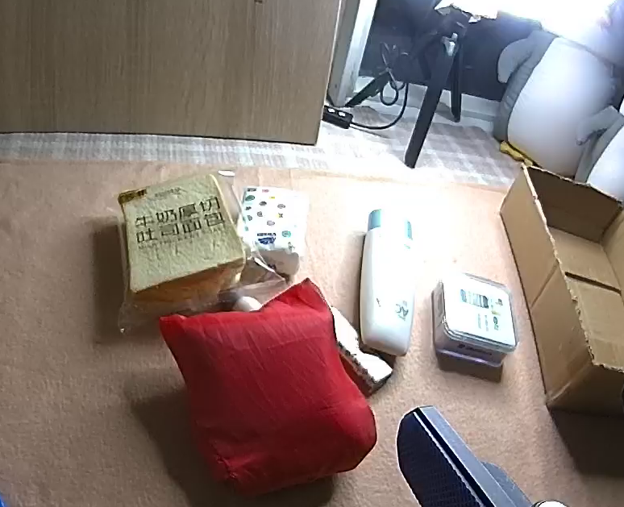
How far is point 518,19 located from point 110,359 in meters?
0.668

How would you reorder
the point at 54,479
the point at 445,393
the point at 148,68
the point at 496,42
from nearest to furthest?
the point at 54,479 → the point at 445,393 → the point at 148,68 → the point at 496,42

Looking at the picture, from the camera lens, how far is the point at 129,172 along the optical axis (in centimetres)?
44.4

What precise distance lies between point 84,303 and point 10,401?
9.3 centimetres

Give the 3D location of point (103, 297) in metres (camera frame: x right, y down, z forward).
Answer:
(-0.151, 0.033, 0.339)

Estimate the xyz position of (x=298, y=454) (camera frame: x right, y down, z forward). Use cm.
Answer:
(-0.4, 11.2, 26.6)

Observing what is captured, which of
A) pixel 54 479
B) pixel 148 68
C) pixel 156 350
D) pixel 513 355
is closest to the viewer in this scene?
pixel 54 479

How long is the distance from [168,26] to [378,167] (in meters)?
0.272

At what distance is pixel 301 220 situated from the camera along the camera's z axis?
1.343ft

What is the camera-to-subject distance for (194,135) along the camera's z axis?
1.687ft

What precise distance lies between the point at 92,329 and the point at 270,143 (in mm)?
301

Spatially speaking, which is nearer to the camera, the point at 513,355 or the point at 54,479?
the point at 54,479

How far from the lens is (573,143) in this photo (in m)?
0.613

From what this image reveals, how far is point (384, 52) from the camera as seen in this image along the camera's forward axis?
58.7 centimetres

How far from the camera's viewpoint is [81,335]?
0.312 meters

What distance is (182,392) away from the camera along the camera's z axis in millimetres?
306

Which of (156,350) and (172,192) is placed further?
(172,192)

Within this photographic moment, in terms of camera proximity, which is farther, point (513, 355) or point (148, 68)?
point (148, 68)

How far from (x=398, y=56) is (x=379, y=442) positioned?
17.93 inches

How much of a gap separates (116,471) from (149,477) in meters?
0.020

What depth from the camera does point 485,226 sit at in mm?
525

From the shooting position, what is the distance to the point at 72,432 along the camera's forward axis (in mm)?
264

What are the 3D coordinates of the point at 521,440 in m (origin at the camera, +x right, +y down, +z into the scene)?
(0.169, 0.140, 0.344)
